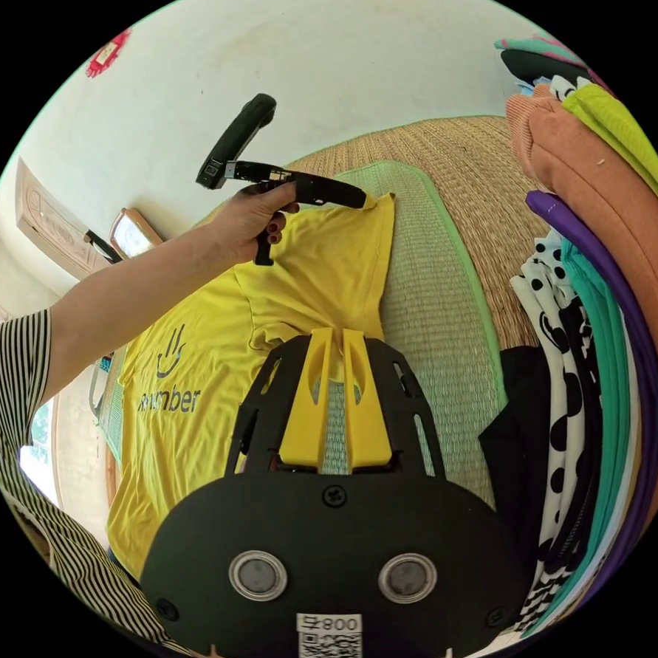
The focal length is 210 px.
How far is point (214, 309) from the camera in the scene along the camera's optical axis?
0.323 meters

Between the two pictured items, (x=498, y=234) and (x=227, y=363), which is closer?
(x=498, y=234)

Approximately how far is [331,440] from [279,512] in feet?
0.441

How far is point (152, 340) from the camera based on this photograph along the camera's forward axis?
0.430 metres

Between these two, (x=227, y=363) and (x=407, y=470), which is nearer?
(x=407, y=470)

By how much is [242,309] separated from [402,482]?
285 millimetres

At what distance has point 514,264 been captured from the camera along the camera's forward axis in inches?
5.72

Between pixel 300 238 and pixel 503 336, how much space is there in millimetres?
272

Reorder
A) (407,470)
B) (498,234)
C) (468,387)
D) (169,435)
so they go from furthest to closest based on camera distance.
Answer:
1. (169,435)
2. (498,234)
3. (468,387)
4. (407,470)

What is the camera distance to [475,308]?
0.490ft

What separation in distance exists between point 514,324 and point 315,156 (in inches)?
24.65

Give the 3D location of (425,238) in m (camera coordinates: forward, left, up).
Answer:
(0.201, -0.105, 0.100)

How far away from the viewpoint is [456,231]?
0.189 metres

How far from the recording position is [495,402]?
114mm

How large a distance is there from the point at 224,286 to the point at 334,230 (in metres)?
0.216

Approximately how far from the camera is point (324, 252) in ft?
0.824

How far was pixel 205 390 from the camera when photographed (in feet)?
0.799

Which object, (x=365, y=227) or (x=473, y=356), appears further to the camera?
(x=365, y=227)

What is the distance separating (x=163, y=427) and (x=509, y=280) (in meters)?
0.489

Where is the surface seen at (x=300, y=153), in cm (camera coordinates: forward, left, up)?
(50.3, 9.1, 53.5)

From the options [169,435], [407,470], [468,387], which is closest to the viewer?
[407,470]

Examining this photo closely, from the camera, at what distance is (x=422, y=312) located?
169 millimetres

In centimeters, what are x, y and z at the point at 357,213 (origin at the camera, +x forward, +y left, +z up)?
(26.0, -3.7, 15.9)
